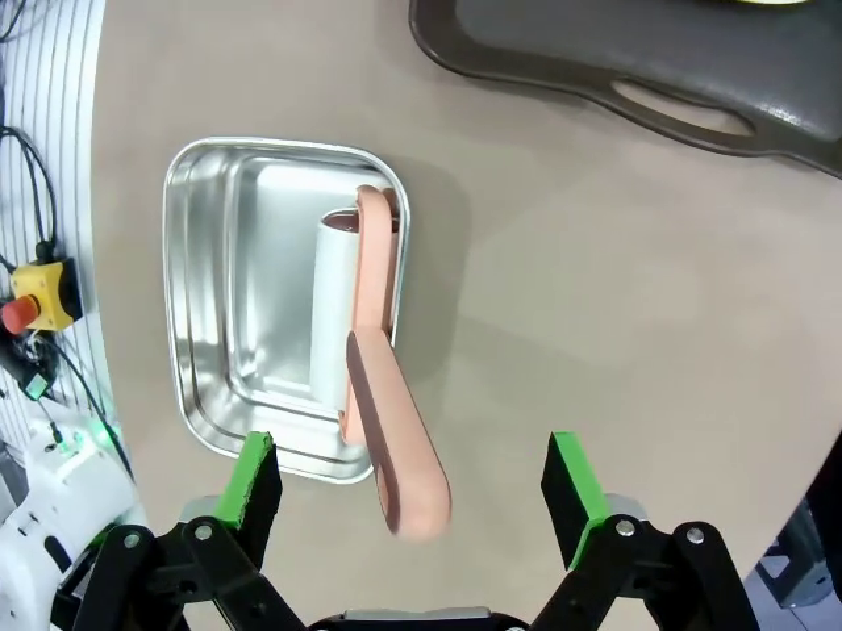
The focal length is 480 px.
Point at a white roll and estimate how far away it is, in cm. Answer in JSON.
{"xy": [337, 239], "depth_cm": 22.0}
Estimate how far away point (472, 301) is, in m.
0.270
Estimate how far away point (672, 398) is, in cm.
27.4
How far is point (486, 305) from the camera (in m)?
0.270
